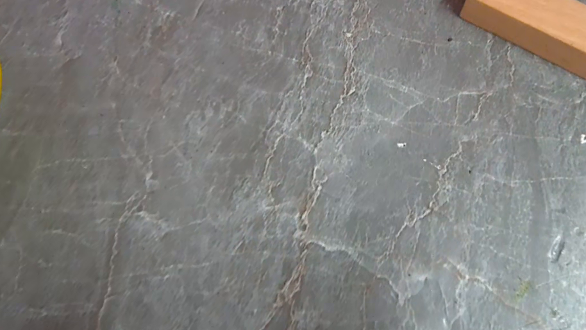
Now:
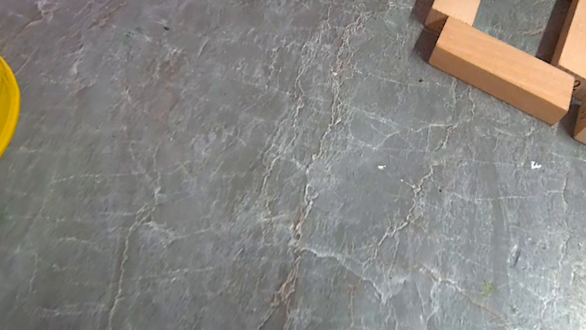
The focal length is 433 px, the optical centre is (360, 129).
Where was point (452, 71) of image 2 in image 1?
[488, 26]
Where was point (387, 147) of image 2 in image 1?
[408, 121]
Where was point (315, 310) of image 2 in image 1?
[322, 312]
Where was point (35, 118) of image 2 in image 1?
[18, 96]
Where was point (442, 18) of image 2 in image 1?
out of view
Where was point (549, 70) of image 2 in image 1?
out of view
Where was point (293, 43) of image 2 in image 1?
out of view
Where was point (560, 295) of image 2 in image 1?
out of view
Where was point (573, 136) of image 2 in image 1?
out of view
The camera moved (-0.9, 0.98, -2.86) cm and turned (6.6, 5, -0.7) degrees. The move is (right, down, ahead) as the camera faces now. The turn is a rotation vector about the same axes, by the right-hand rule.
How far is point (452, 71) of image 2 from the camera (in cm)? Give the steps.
Same point in image 1: (488, 26)
Lens distortion: small, but non-square pixels can throw off triangulation
Depth ≈ 24.0 cm
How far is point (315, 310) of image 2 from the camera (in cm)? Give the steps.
Same point in image 1: (322, 312)
Lens distortion: small, but non-square pixels can throw off triangulation
Depth ≈ 17.1 cm
